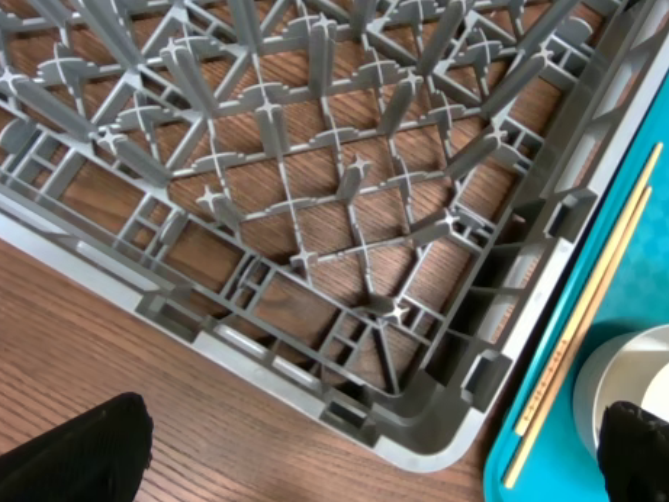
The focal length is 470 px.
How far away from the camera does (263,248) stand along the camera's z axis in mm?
317

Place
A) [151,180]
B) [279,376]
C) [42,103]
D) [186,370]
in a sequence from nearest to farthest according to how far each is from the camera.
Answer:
[279,376] < [42,103] < [151,180] < [186,370]

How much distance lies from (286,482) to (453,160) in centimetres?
23.5

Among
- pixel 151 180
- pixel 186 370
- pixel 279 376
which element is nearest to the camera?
pixel 279 376

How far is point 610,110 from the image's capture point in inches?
9.73

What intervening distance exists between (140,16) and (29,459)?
325 mm

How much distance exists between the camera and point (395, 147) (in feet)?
1.072

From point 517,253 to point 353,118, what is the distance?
0.145 meters

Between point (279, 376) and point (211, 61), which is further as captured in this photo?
point (211, 61)

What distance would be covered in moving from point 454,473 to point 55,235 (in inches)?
10.97

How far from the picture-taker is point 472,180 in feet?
1.071

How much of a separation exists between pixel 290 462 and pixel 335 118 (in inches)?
9.19

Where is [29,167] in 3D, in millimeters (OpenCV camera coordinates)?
(-184, -51, 302)

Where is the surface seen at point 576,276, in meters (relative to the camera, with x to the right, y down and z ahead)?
(0.168, 0.018, 0.313)

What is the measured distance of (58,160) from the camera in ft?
1.012

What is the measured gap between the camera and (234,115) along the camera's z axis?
32.2 centimetres

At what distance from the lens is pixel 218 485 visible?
310 mm

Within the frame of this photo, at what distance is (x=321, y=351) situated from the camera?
30.2cm

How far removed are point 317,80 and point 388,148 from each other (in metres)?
0.066

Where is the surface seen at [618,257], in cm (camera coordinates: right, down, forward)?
(20.6, 0.5, 32.3)

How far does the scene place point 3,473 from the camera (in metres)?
0.065

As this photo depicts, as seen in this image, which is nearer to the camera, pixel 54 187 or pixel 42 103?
pixel 42 103
